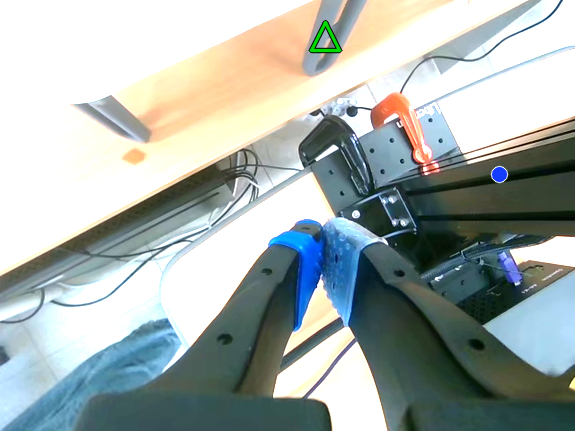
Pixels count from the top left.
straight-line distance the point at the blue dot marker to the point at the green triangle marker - 22.3 centimeters
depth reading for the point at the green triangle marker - 36.0 centimeters
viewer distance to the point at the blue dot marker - 24.9 centimeters
